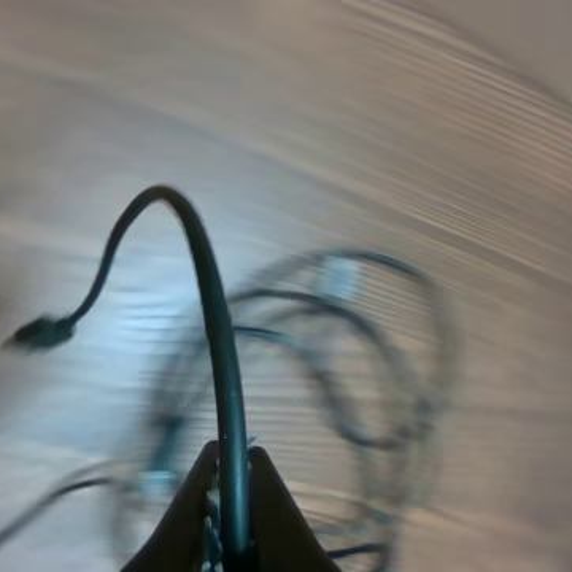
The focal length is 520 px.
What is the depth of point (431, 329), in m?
0.403
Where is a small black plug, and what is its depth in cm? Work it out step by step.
Position in the image: (43, 332)
Edge pixels: (15, 332), (73, 332)
Span in the image = 73 - 15 = 58 px
Real span ≈ 3.1 cm
Distance from the camera = focal length * real span / span in the image = 520 * 3.1 / 58 = 27.8 cm
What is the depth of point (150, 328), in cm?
31.5
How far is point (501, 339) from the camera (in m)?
0.432
